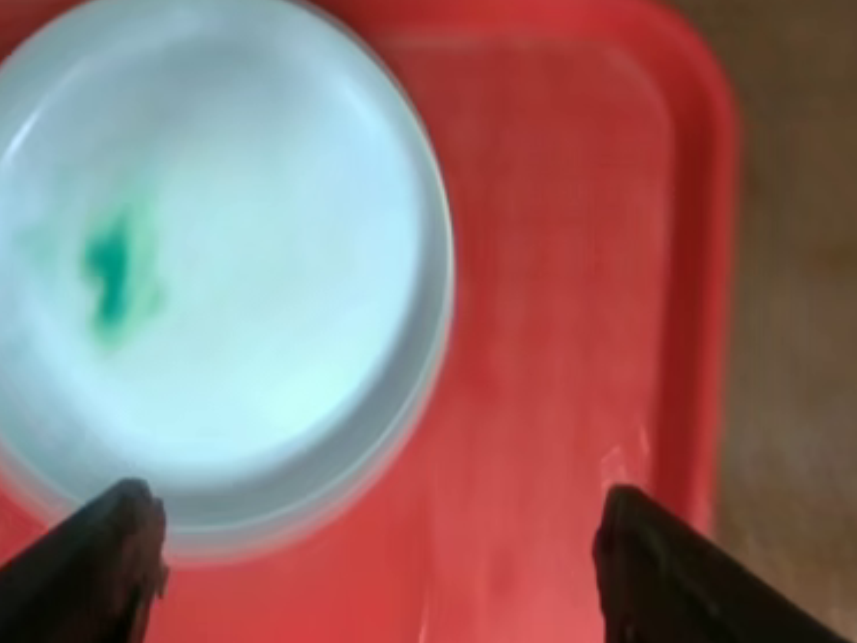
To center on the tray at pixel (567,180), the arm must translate right.
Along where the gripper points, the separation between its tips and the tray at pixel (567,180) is 16 cm.
